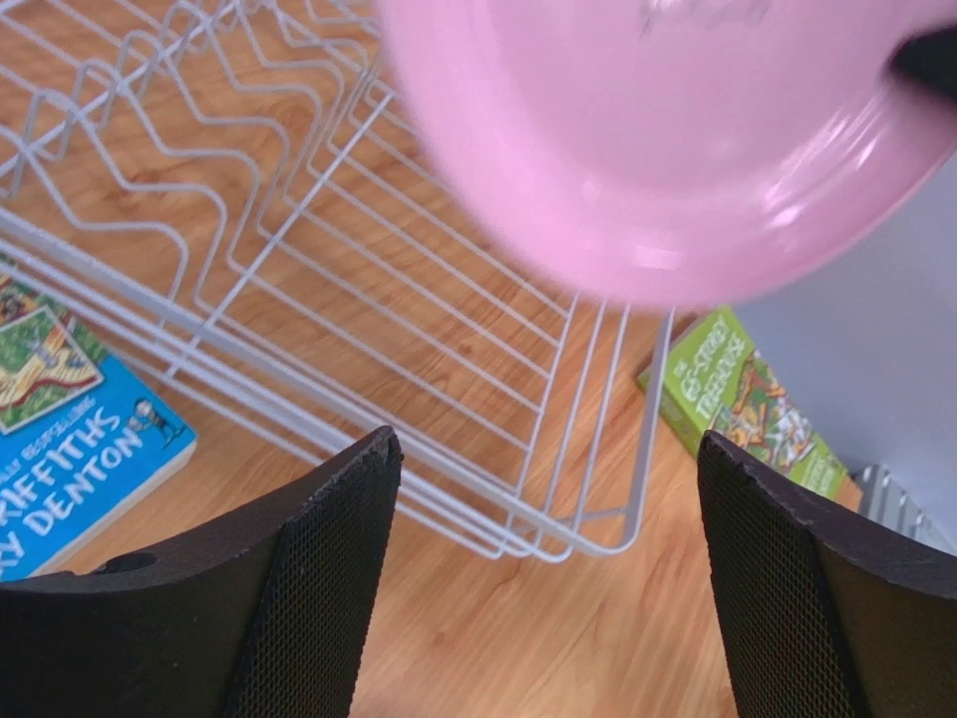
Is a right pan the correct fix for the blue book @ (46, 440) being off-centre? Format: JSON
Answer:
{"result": "no"}
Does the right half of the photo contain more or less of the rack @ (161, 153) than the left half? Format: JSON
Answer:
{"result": "less"}
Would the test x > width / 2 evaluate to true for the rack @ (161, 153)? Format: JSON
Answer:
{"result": "no"}
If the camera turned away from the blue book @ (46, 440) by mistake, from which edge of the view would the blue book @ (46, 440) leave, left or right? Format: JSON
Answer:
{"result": "left"}
